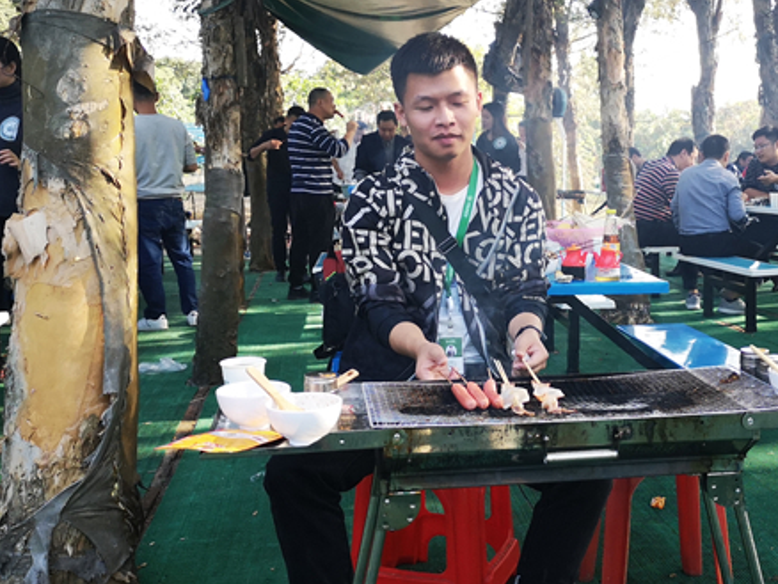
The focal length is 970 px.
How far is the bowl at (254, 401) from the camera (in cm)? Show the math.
Edge pixels: (215, 391), (288, 394)
Physical span ≈ 11.2 cm
Apparent span = √((288 − 215)² + (394 − 391)²) = 73 px
Depth = focal length × physical span / apparent span = 970 × 11.2 / 73 = 148.8 cm
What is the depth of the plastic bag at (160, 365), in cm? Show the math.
Edge pixels: (138, 368), (186, 364)
Physical span ≈ 24.2 cm
Apparent span = √((186 − 138)² + (368 − 364)²) = 48 px
Depth = focal length × physical span / apparent span = 970 × 24.2 / 48 = 489.0 cm
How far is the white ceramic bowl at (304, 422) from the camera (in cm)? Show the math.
Edge pixels: (267, 410), (341, 410)
Physical span ≈ 10.9 cm
Apparent span = 341 − 267 = 74 px
Depth = focal length × physical span / apparent span = 970 × 10.9 / 74 = 142.9 cm
